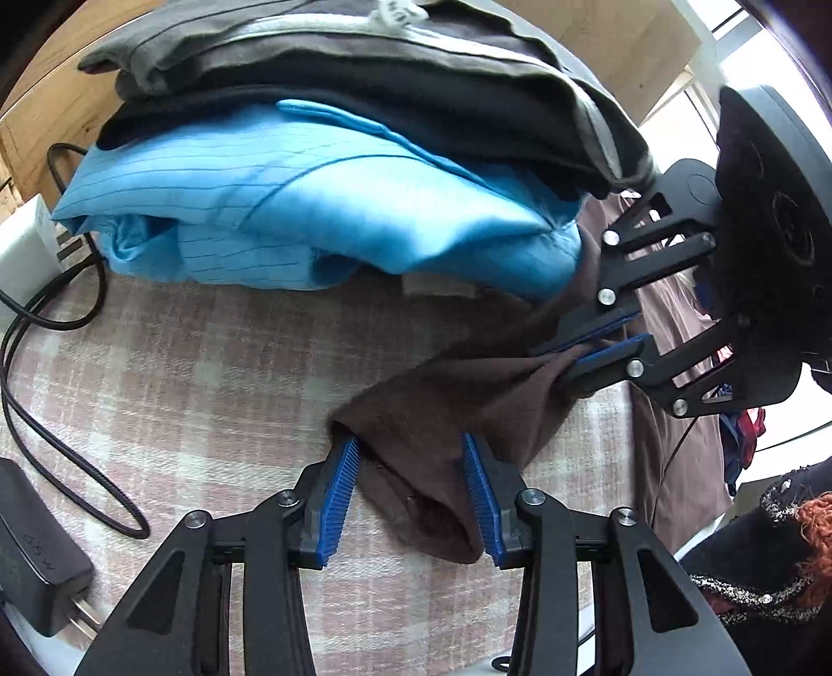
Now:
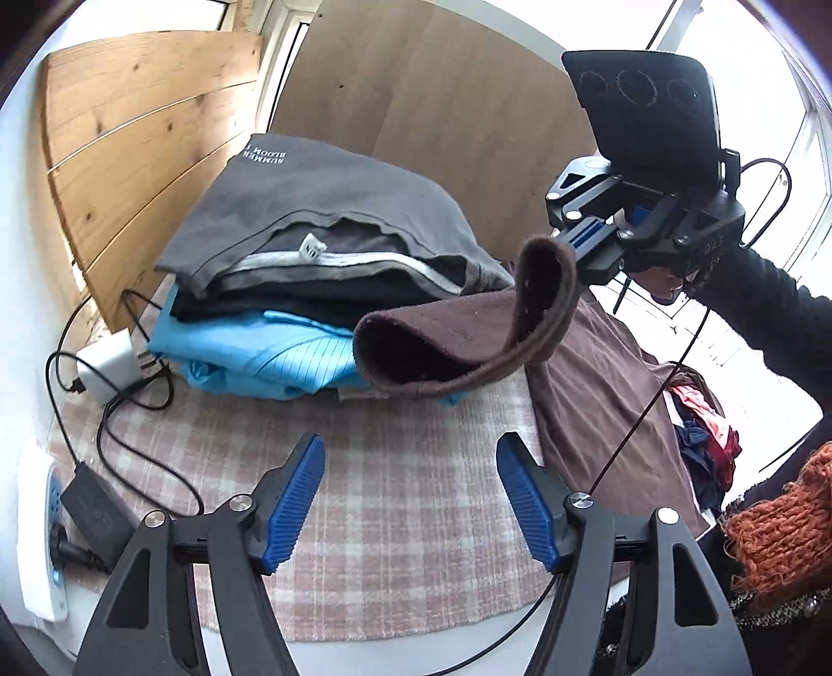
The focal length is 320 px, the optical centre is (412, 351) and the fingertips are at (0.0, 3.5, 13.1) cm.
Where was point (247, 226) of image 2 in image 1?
out of view
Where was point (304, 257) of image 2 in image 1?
[382, 21]
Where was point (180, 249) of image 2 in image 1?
[129, 26]
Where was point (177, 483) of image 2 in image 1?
[108, 464]
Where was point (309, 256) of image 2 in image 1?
[392, 20]
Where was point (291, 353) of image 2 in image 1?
[342, 174]
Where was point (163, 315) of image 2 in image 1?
[89, 155]
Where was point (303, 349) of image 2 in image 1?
[371, 170]
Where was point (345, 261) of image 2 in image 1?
[457, 47]
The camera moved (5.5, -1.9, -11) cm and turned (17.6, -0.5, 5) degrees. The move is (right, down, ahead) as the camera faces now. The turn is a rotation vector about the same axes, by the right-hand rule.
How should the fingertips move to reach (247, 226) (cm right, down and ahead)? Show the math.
In image 1: out of view, so can't triangulate
Depth by eye ≈ 20.0 cm
Right of the camera ≈ -12.1 cm
Down from the camera ≈ -9.2 cm
Offset = (right, down, depth) − fingertips = (-12.1, -9.2, 20.0) − (0.0, 3.5, 13.1) = (-12.1, -12.7, 6.9) cm
If I closed now, would that point be between the fingertips? no
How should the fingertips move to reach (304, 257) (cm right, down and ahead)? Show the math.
In image 1: (382, 21)
Lens distortion: too large to triangulate
Depth by eye ≈ 19.8 cm
Right of the camera ≈ -7.1 cm
Down from the camera ≈ -6.2 cm
Offset = (right, down, depth) − fingertips = (-7.1, -6.2, 19.8) − (0.0, 3.5, 13.1) = (-7.1, -9.7, 6.7) cm
If I closed now, would that point be between the fingertips? no
